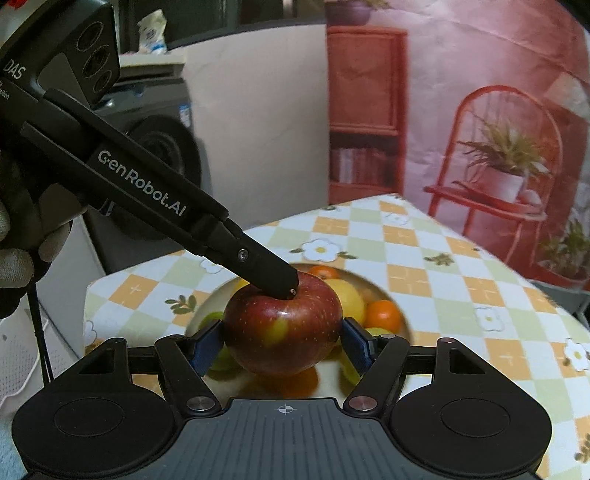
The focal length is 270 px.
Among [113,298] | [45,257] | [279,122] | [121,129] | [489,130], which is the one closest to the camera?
[45,257]

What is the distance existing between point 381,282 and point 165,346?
278mm

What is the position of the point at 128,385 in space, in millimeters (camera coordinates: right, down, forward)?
(-40, 33, 58)

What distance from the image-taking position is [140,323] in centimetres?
26.9

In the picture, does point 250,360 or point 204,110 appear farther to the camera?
point 204,110

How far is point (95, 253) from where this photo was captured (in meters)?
0.797

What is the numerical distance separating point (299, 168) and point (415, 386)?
3.337 ft

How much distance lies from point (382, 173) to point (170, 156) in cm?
82.8

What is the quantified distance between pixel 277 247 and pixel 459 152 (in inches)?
23.53

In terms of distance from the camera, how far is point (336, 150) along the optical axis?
708 millimetres

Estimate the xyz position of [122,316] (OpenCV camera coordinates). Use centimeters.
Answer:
(-18.4, 6.8, 27.7)

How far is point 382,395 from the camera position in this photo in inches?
2.41

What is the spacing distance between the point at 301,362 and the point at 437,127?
0.722m

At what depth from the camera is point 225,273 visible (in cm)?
33.8

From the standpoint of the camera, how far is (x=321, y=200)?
1.123 metres

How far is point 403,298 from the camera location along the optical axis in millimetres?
287

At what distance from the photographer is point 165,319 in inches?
10.83

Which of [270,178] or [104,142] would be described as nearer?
[104,142]

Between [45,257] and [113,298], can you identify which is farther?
[113,298]

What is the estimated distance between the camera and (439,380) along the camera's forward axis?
0.060m

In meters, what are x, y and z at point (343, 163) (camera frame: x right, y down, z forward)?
(0.171, -0.264, 0.721)

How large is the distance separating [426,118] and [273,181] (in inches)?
28.06

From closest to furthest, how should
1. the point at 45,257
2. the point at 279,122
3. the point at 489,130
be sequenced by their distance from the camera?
the point at 45,257 < the point at 489,130 < the point at 279,122
